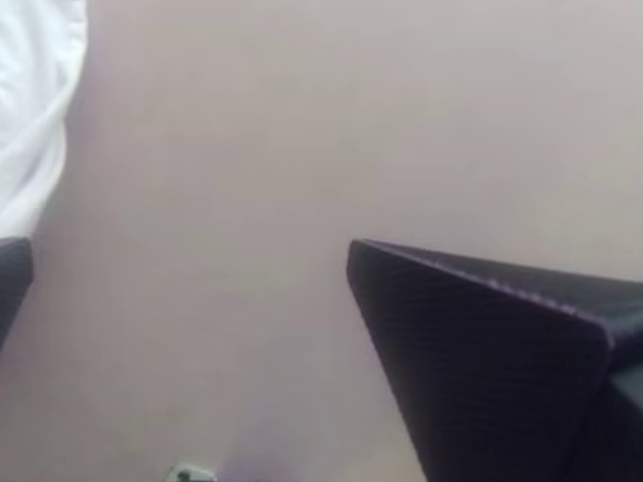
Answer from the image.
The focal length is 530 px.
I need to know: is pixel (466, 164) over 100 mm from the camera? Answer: yep
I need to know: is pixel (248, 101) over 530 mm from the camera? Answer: nope
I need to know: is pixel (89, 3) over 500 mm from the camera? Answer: nope
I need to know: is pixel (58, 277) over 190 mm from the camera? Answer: yep
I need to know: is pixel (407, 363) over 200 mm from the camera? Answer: nope
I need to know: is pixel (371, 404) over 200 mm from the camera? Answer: yep
